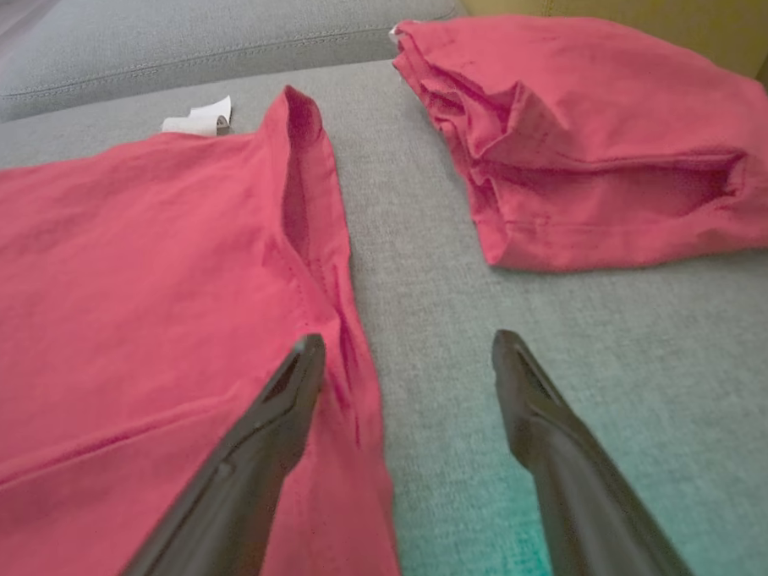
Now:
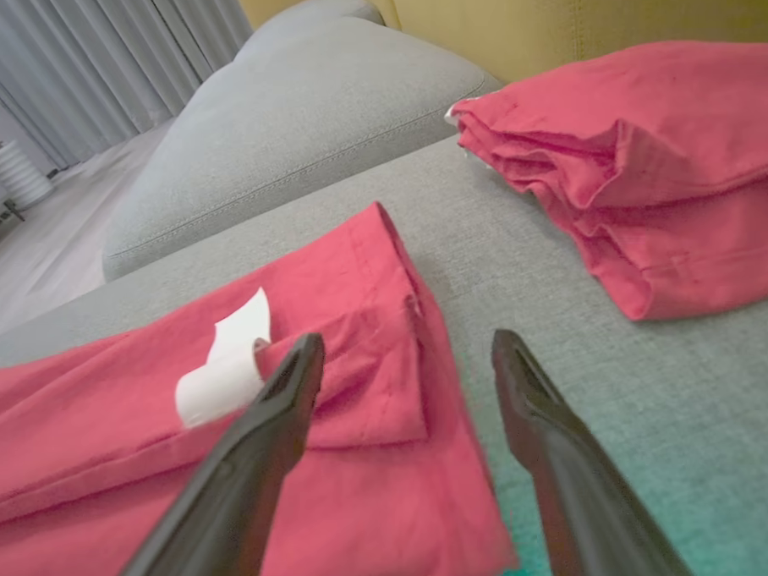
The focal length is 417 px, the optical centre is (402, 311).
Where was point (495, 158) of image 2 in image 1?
[422, 89]
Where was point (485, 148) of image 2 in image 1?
[415, 76]
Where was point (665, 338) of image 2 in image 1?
[510, 285]
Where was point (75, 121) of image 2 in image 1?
out of view
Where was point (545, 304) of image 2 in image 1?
[425, 237]
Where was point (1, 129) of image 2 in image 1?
out of view
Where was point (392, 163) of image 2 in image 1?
[332, 68]
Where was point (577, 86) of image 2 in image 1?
[511, 39]
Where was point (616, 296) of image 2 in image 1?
[484, 242]
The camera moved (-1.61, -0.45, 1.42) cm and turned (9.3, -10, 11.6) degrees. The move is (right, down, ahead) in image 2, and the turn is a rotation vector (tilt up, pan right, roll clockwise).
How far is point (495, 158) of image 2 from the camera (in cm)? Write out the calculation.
Match in image 1: (422, 89)
Lens distortion: small
With the camera's turn undone = (422, 89) rotated by (-9.3, 10, -11.6) degrees = (455, 160)
Disparity in x = 455 - 495 = -40 px
Pixels from centre = 455 - 402 = 53 px
Depth = (focal length × move right - pixels from centre × move ahead) / disparity = (417 × (-1.61) - 53 × 1.42) / (-40) = (-671.37 - 75.26) / (-40) = -746.63 / (-40) = 18.7 cm
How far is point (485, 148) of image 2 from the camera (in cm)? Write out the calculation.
Match in image 1: (415, 76)
Lens distortion: small
With the camera's turn undone = (415, 76) rotated by (-9.3, 10, -11.6) degrees = (446, 151)
Disparity in x = 446 - 485 = -39 px
Pixels from centre = 446 - 402 = 44 px
Depth = (focal length × move right - pixels from centre × move ahead) / disparity = (417 × (-1.61) - 44 × 1.42) / (-39) = (-671.37 - 62.48) / (-39) = -733.85 / (-39) = 18.8 cm
